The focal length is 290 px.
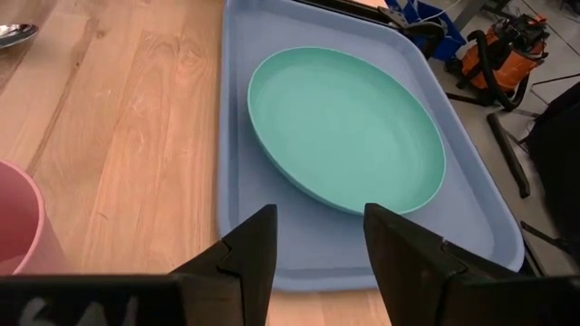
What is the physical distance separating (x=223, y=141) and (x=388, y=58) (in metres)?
0.373

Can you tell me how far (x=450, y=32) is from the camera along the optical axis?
2612 mm

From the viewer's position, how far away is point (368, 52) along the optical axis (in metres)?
0.508

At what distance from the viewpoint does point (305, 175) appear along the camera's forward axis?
31.1 cm

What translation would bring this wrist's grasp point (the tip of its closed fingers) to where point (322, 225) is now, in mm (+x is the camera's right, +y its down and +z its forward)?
(20, 40, 181)

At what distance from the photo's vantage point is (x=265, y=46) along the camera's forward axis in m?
0.425

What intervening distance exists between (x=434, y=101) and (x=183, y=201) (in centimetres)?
40.7

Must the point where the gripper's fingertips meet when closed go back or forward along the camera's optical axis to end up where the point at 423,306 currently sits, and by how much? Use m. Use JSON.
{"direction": "back", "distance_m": 0.042}

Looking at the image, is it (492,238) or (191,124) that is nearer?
(191,124)

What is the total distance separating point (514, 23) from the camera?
7.196 feet

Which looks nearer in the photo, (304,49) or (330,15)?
(304,49)

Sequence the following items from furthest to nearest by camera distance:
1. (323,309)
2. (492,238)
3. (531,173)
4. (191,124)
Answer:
1. (531,173)
2. (492,238)
3. (191,124)
4. (323,309)

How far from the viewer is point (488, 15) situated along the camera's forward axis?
353.3 cm

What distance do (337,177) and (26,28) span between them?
1.128 feet

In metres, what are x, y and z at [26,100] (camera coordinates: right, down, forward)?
(-0.241, -0.059, 0.265)

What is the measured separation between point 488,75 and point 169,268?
2.755m

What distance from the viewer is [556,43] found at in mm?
3701

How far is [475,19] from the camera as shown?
3.299 m

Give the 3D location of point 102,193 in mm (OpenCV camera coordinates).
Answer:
(-157, 23, 242)

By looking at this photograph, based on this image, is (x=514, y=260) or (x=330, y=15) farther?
(x=330, y=15)

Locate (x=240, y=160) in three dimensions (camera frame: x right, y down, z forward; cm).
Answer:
(-5.2, -0.5, 30.2)

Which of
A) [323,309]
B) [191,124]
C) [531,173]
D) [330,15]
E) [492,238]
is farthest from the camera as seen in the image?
[531,173]

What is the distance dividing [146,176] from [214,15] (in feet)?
0.933

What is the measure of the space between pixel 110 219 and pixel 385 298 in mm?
226

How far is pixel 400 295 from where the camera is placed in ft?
0.257

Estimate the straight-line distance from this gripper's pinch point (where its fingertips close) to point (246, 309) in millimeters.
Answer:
51

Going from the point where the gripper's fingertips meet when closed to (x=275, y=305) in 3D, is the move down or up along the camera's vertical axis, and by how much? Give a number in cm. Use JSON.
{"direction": "down", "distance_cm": 9.5}
